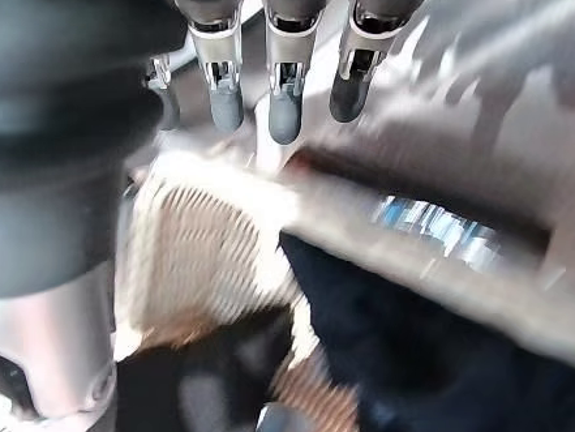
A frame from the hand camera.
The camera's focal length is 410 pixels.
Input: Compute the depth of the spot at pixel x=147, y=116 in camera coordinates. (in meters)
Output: 0.060m.
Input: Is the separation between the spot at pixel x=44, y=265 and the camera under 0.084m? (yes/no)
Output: Yes.
